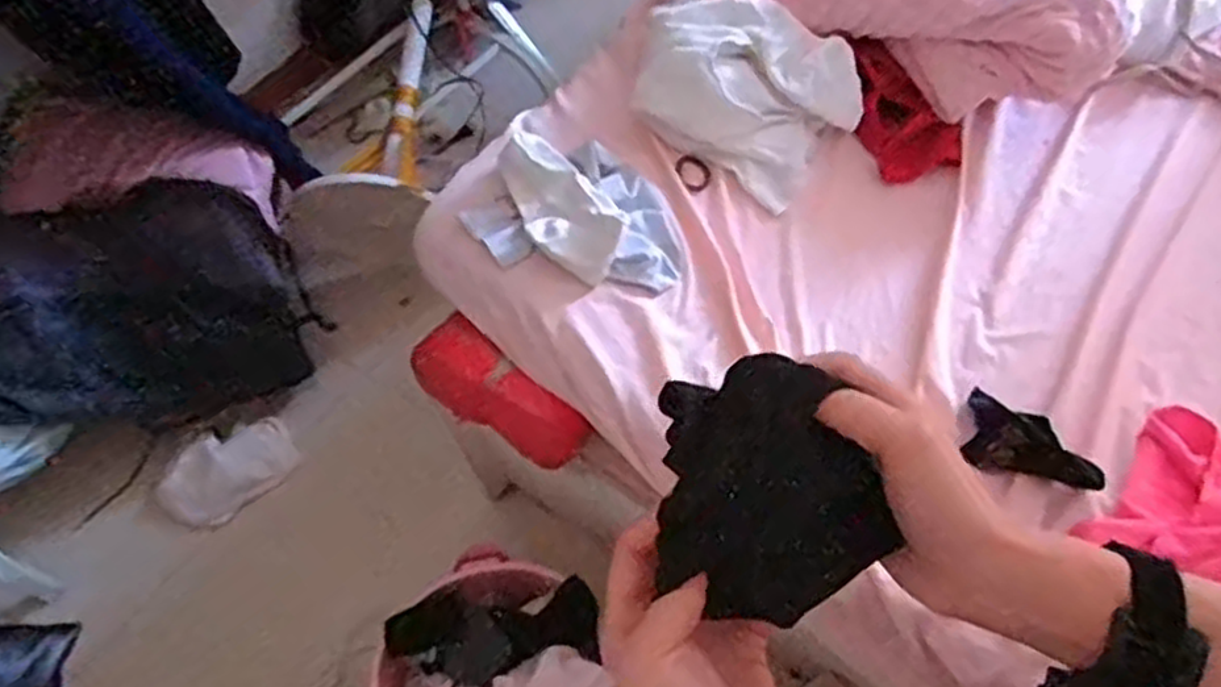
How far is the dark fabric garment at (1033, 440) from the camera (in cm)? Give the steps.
Opposite edges: (972, 425), (1105, 481)
Actual span: about 13.6 cm
Span in pixels = sqrt((1105 - 972)^2 + (481 - 425)^2) = 144 px
Focal length: about 900 px
Depth = focal length * actual span / span in pixels = 900 * 13.6 / 144 = 85.0 cm
